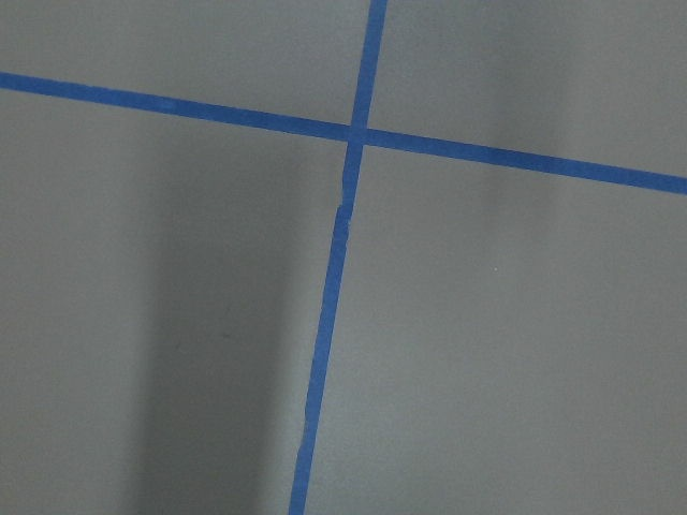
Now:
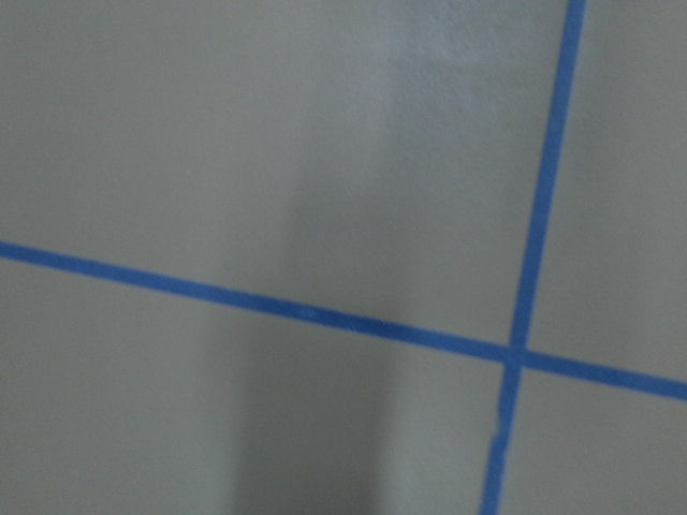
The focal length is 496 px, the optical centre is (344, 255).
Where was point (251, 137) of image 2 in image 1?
out of view
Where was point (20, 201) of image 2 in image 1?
out of view
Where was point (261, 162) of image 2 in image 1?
out of view
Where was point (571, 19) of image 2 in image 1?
out of view
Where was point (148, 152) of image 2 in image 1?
out of view
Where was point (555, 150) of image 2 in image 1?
out of view
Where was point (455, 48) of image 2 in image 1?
out of view
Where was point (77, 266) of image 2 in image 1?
out of view
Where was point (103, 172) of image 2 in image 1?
out of view
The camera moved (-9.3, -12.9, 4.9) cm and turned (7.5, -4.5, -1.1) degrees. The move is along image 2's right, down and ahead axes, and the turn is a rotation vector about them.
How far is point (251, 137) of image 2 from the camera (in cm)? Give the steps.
Match in image 1: out of view, so can't triangulate
Depth by eye ≈ 29.8 cm
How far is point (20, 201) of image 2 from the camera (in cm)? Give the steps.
Match in image 1: out of view, so can't triangulate
Depth by eye ≈ 31.4 cm
